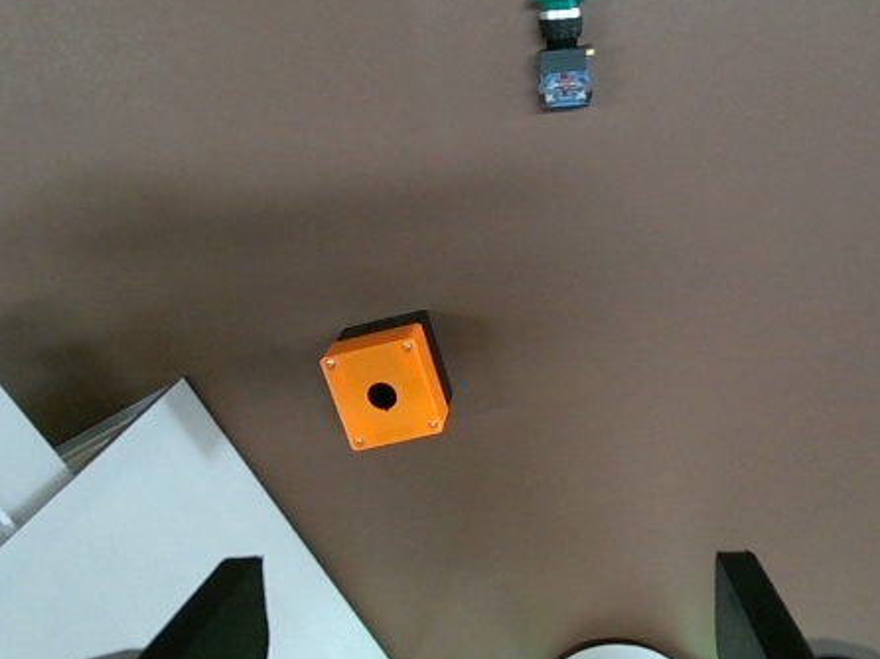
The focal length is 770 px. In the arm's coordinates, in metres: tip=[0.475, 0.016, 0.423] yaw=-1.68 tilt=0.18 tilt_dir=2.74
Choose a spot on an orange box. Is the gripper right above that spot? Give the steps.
Orange box: pixel (385, 369)
Going straight down, the gripper lands at: (550, 203)
Error right in the image ≈ -0.119 m
Error up in the image ≈ -0.110 m
Image right, in the arm's axes = (cos(yaw), sin(yaw)) = (cos(-1.68), sin(-1.68)) = (-0.109, -0.994)
Image up, in the arm's axes = (-sin(yaw), cos(yaw)) = (0.994, -0.109)
Move = error right * image right + error up * image up = -0.119 * (-0.109, -0.994) + (-0.110) * (0.994, -0.109) = (-0.096, 0.130) m
Target = tip + move = (0.475, 0.016) + (-0.096, 0.130) = (0.379, 0.146) m
Distance to move = sqrt((-0.096)^2 + 0.130^2) = 0.162 m
Lined up (within 0.02 m)? 0.162 >= 0.02, so no
